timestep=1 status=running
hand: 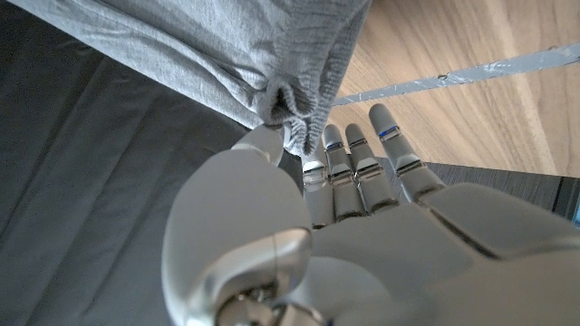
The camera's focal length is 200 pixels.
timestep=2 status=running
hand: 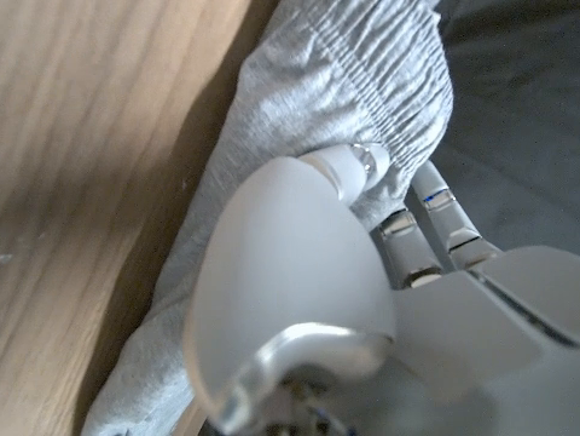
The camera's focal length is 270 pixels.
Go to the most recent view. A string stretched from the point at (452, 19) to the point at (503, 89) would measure 174 millimeters.
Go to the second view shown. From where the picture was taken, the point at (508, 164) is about 529 millimeters away.
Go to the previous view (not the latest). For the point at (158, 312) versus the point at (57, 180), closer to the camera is the point at (57, 180).
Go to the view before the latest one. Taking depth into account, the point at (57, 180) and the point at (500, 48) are 666 millimeters apart.
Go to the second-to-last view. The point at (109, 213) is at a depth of 435 millimeters.
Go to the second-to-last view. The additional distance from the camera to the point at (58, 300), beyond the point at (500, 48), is 257 millimeters.
